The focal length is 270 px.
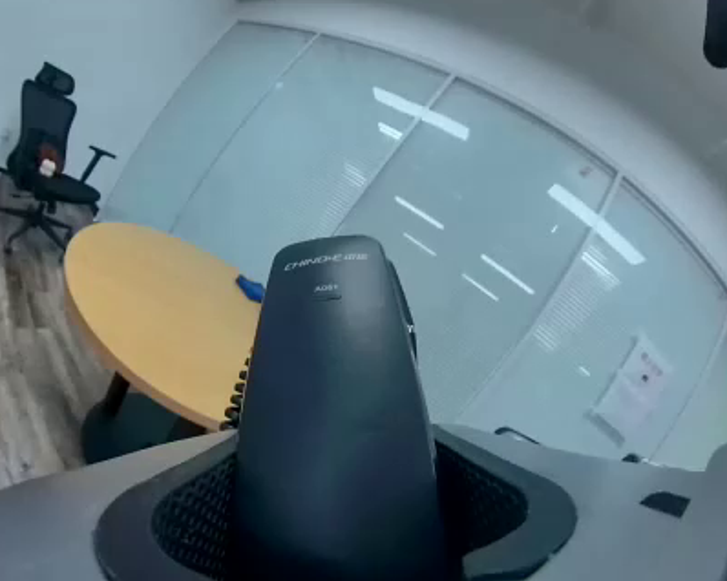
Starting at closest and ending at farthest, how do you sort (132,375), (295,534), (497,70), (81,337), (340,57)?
1. (295,534)
2. (132,375)
3. (81,337)
4. (497,70)
5. (340,57)

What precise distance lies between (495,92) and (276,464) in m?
1.858

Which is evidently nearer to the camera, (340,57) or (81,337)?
(81,337)

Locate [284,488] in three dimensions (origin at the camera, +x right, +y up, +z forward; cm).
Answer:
(-2.2, -5.9, 6.9)

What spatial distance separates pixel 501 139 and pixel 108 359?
174.5 centimetres

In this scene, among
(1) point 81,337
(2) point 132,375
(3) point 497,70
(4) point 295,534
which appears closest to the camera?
(4) point 295,534

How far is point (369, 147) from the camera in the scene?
1407 mm

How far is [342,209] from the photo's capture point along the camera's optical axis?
1.411 meters

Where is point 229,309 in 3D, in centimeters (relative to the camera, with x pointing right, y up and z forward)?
(-40.9, -5.9, 77.8)

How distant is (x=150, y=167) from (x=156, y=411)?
1892 millimetres

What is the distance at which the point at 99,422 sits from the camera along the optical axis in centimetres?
68.7

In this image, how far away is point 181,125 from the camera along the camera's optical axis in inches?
65.64

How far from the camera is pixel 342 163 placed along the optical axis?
1.426 meters

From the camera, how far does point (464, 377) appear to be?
1.249 m

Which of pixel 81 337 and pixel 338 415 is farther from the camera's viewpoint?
pixel 81 337

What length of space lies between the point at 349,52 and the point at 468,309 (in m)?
1.747

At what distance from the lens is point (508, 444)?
8.6 centimetres

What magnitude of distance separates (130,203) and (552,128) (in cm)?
294.7

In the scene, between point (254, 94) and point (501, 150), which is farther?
point (254, 94)

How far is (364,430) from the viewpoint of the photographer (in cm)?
7.9

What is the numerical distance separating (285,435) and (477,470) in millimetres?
65

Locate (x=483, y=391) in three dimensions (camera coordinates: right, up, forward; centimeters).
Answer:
(57.4, -47.5, 123.2)

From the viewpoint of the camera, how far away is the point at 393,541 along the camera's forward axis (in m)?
0.066
